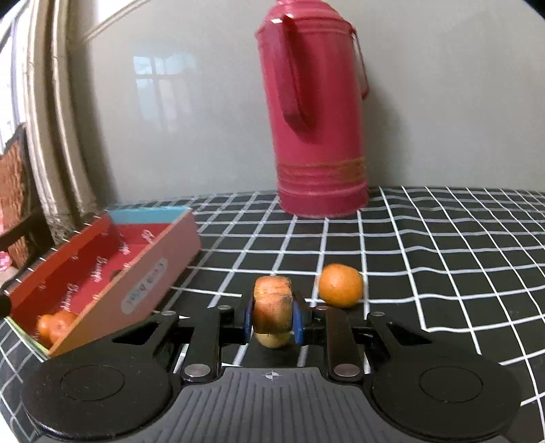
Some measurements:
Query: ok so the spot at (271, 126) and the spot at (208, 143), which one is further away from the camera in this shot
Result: The spot at (208, 143).
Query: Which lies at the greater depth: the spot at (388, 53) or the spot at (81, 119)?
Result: The spot at (81, 119).
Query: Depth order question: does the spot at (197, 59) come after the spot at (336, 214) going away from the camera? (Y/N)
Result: Y.
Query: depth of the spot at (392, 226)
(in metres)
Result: Approx. 0.309 metres.
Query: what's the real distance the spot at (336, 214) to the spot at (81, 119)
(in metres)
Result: Approx. 0.778 metres.
